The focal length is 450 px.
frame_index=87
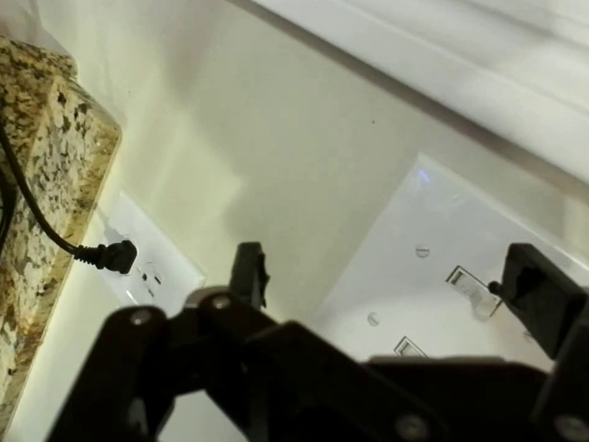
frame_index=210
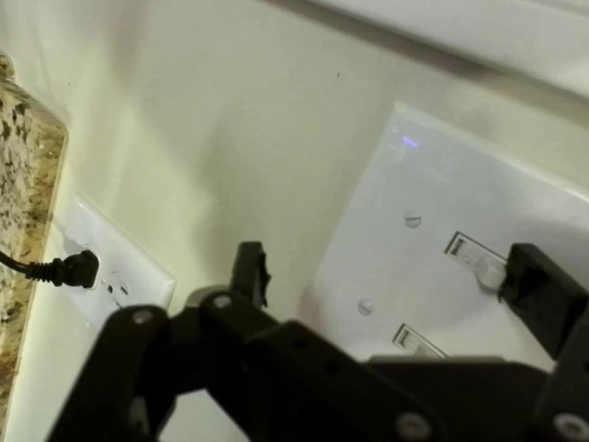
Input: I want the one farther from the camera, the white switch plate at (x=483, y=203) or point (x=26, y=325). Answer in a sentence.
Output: From the camera's viewpoint, the farther of the white switch plate at (x=483, y=203) and point (x=26, y=325) is point (x=26, y=325).
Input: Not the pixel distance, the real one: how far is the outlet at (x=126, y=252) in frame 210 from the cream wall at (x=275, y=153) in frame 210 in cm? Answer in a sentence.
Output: A string stretched from the outlet at (x=126, y=252) in frame 210 to the cream wall at (x=275, y=153) in frame 210 would measure 14.3 cm.
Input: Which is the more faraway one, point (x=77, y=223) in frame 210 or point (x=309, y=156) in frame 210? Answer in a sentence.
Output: For point (x=77, y=223) in frame 210 versus point (x=309, y=156) in frame 210, the deeper object is point (x=77, y=223) in frame 210.
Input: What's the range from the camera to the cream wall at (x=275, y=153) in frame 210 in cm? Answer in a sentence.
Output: The distance between the lens and the cream wall at (x=275, y=153) in frame 210 is 23.0 cm.
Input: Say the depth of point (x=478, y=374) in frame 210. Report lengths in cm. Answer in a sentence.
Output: Point (x=478, y=374) in frame 210 appears at a camera distance of 9.1 cm.
